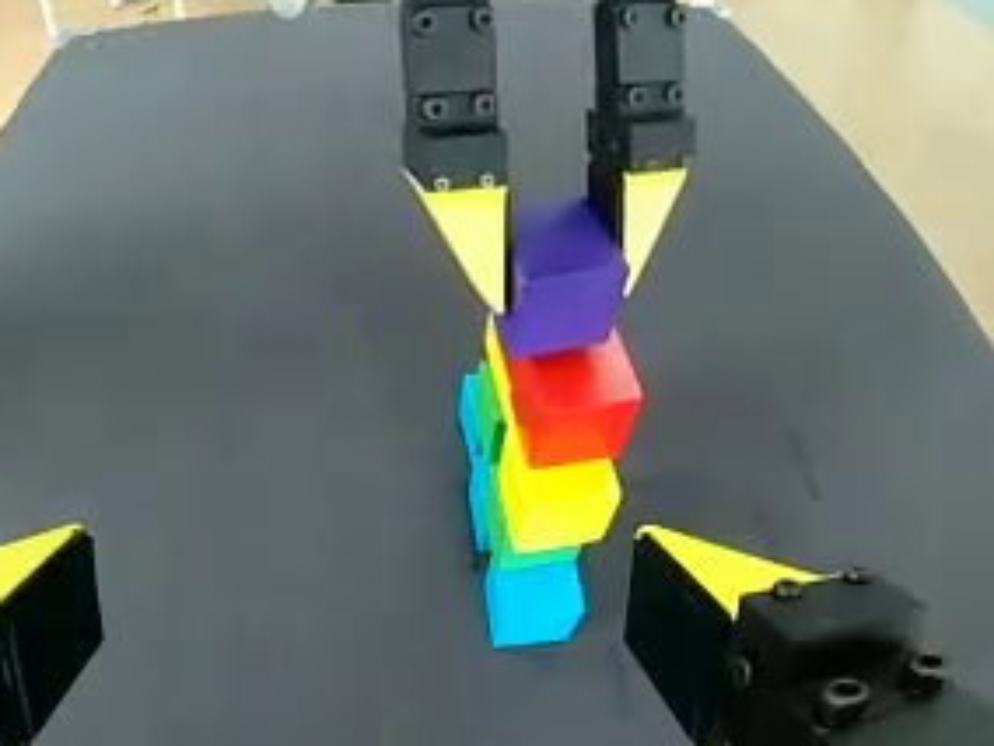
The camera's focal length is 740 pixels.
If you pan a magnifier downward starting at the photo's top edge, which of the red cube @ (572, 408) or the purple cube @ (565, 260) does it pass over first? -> the purple cube
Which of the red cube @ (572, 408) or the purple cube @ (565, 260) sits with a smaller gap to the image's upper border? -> the purple cube
